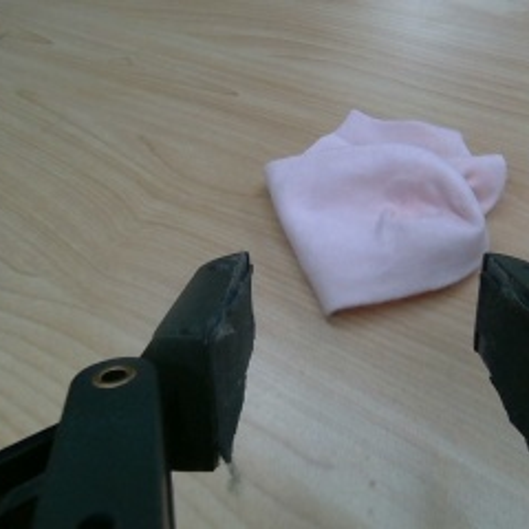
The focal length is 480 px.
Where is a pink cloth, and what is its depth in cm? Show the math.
Pixel: (384, 195)
Opposite edges: (294, 246), (497, 154)
Size in the image = √((497 - 294)² + (246 - 154)²) = 223 px
True size ≈ 9.5 cm
Distance = focal length × true size / size in the image = 480 × 9.5 / 223 = 20.4 cm
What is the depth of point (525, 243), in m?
0.200
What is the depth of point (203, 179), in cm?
24.4
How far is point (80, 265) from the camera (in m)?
0.215
